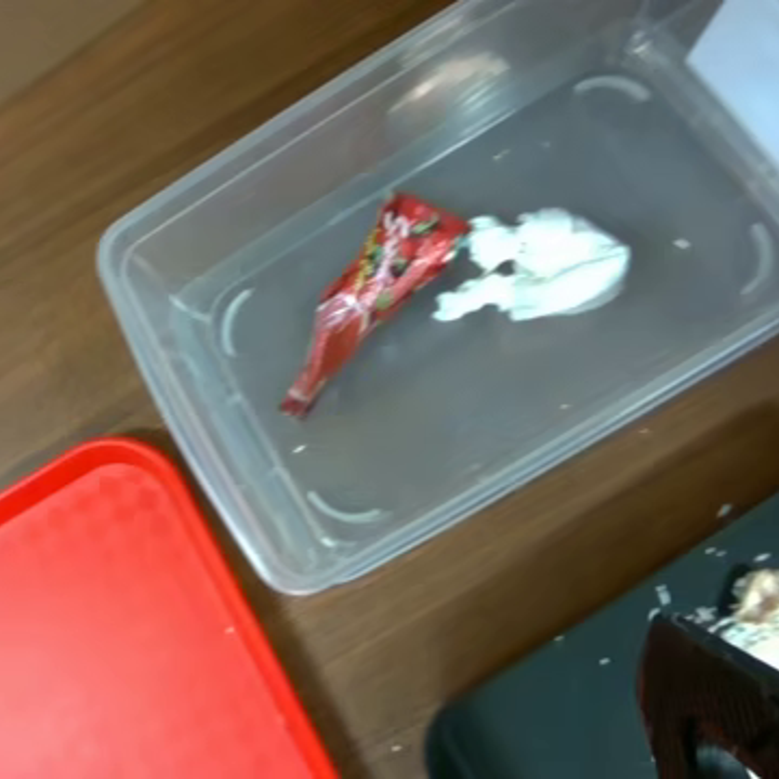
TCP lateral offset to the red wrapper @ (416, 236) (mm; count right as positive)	59
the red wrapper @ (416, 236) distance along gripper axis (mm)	301
